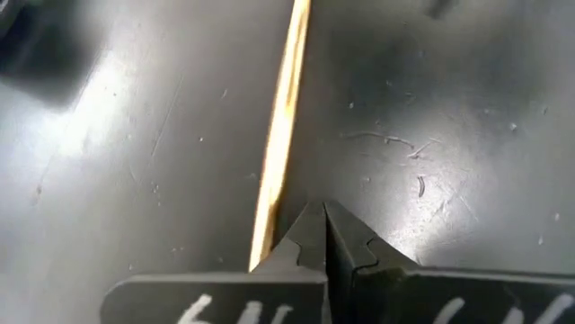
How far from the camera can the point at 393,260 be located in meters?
0.063

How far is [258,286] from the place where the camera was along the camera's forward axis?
0.112ft

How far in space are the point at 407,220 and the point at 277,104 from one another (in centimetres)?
5.7

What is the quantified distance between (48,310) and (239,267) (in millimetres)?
71

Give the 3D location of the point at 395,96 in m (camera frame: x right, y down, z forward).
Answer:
(0.035, -0.022, 0.097)

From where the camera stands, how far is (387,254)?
66 mm

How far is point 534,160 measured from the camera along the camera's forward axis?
0.301 ft

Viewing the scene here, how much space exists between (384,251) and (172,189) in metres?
0.070

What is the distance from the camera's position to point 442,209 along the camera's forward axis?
0.303 ft

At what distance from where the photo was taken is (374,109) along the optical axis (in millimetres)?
97

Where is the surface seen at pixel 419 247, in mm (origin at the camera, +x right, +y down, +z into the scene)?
(41, 27, 92)

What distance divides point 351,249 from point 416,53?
0.070 metres

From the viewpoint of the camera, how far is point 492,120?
94 mm

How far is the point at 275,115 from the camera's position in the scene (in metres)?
0.099
